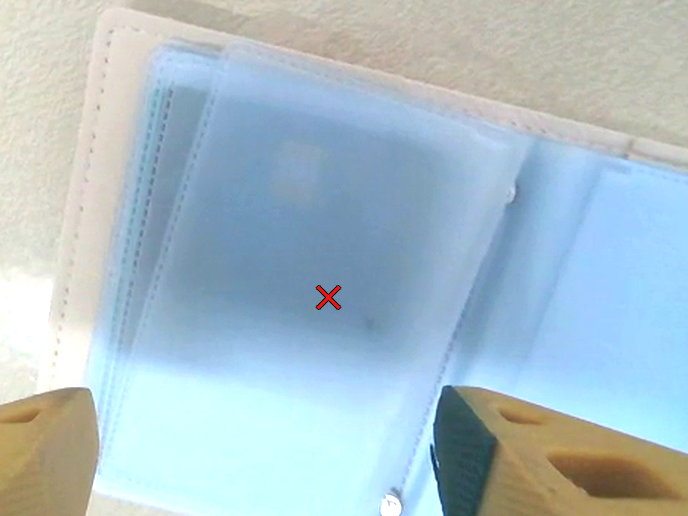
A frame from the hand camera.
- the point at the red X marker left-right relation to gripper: Right
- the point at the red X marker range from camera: 117 millimetres
